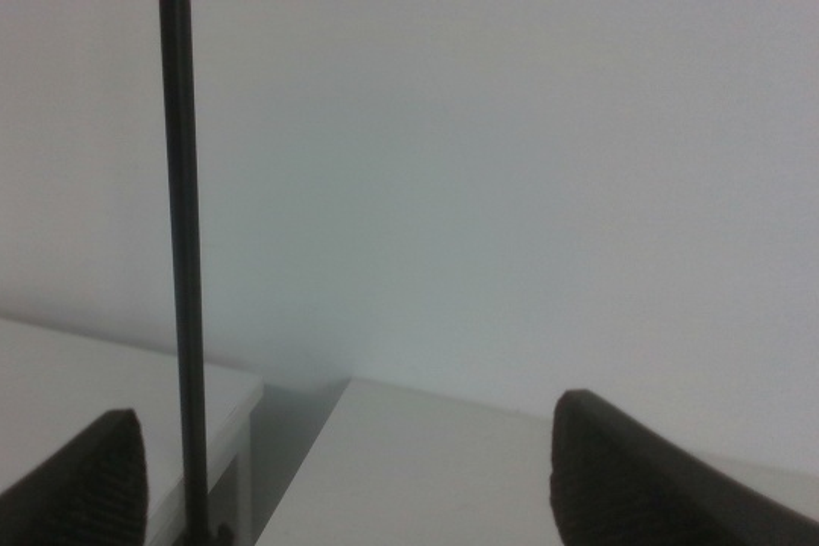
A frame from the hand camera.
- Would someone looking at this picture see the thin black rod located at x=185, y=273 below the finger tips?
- no
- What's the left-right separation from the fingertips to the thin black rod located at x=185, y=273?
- 9.9 centimeters left
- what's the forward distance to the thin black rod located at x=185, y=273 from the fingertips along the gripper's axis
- ~31.4 centimeters
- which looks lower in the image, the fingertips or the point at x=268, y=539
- the point at x=268, y=539
